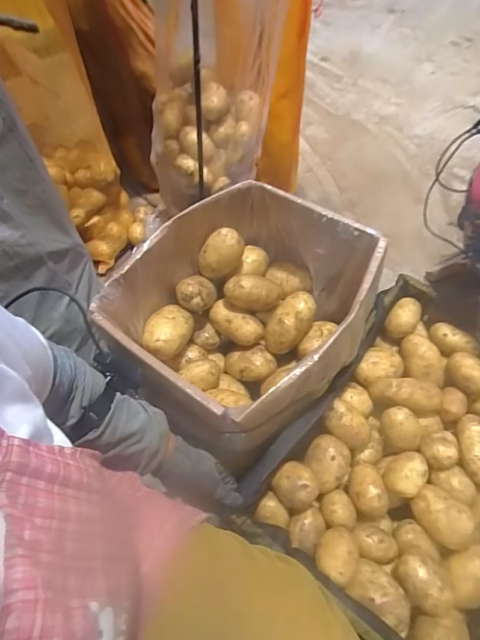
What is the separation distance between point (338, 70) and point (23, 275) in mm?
1751

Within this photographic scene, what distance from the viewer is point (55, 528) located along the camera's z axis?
0.256 meters

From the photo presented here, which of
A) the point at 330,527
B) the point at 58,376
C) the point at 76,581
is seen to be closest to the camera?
the point at 76,581

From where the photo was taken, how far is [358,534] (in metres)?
0.609

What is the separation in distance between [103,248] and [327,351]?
0.805m

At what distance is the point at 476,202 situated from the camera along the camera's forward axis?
0.687m

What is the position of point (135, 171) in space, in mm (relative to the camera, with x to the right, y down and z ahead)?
(-334, -477, 1247)

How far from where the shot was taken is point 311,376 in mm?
589

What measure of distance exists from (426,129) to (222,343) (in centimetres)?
123.8

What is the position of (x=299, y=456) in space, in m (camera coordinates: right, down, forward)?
(0.108, 0.248, 0.704)

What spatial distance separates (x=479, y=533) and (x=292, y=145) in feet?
3.425

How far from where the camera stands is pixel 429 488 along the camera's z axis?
0.639 m

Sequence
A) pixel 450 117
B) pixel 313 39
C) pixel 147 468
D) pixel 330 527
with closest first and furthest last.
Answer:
pixel 147 468 < pixel 330 527 < pixel 450 117 < pixel 313 39

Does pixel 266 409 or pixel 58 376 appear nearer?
pixel 58 376

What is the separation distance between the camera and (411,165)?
4.860 ft

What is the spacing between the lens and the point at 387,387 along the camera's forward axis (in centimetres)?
71.5

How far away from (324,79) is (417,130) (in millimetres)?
460

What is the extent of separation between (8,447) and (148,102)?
1096 millimetres

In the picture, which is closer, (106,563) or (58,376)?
(106,563)

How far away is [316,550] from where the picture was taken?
1.932 ft

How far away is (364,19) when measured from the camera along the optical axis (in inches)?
87.00

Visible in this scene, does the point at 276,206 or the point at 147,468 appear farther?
the point at 276,206

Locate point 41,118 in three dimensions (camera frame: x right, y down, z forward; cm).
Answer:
(-61.2, -62.1, 120.1)
